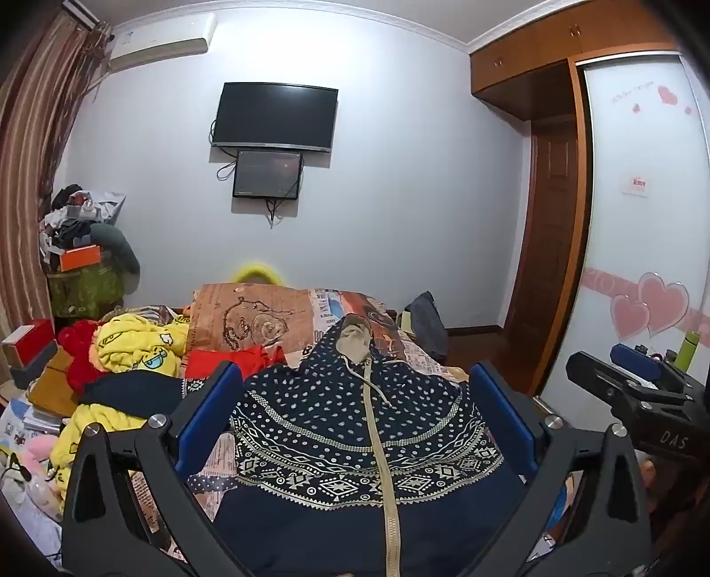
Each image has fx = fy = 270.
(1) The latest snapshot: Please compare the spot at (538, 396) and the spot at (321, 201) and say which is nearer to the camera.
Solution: Pretty sure it's the spot at (538, 396).
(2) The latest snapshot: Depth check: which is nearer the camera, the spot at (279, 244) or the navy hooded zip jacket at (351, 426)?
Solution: Should be the navy hooded zip jacket at (351, 426).
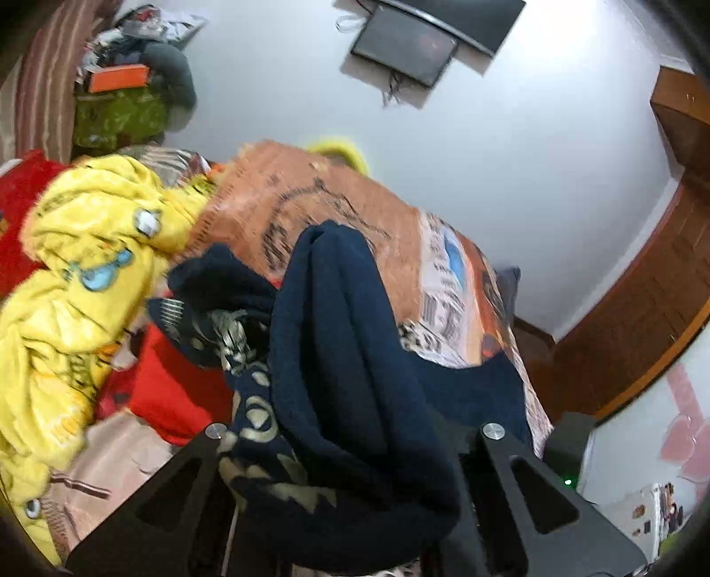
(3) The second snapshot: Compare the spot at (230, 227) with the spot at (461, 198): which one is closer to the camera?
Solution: The spot at (230, 227).
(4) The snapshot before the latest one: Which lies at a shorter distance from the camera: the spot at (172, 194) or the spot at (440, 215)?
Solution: It looks like the spot at (172, 194) is nearer.
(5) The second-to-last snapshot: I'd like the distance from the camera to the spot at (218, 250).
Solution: It's roughly 1.38 metres from the lens.
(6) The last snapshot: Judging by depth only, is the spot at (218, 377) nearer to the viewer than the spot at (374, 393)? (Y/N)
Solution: N
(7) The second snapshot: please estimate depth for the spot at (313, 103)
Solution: Around 0.92 metres.
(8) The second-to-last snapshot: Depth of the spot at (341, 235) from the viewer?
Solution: Around 1.54 metres.
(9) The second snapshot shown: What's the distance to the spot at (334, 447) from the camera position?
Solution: About 0.07 metres.
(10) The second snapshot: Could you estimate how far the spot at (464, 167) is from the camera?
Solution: I'd estimate 1.04 metres.
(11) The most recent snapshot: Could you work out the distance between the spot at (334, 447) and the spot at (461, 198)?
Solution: ~1.26 metres
